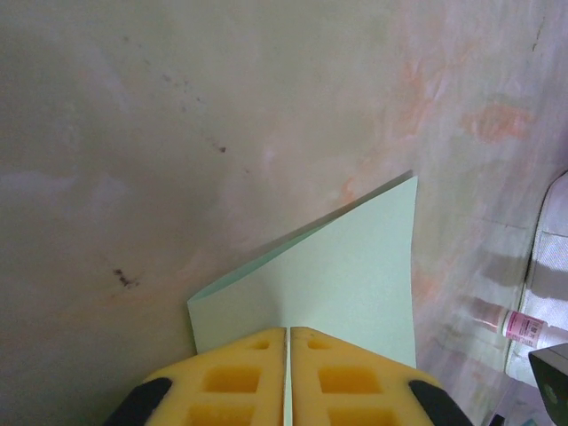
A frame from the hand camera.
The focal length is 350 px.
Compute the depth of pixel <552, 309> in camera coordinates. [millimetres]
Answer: 373 millimetres
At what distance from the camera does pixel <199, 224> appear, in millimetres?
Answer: 70 millimetres
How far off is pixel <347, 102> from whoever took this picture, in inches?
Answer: 3.8 inches
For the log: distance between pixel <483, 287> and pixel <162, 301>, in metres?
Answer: 0.259 metres
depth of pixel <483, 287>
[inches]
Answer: 10.1 inches
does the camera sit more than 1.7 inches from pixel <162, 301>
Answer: yes
